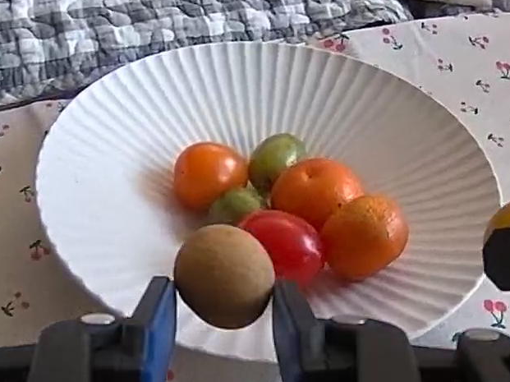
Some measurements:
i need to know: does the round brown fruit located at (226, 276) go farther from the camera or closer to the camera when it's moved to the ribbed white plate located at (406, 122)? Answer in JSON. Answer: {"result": "farther"}
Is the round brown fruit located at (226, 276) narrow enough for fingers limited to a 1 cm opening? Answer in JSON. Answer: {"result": false}
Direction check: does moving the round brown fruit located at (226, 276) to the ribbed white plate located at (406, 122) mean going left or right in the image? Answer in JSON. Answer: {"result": "right"}
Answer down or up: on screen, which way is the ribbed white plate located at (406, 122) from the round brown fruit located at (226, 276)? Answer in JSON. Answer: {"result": "up"}
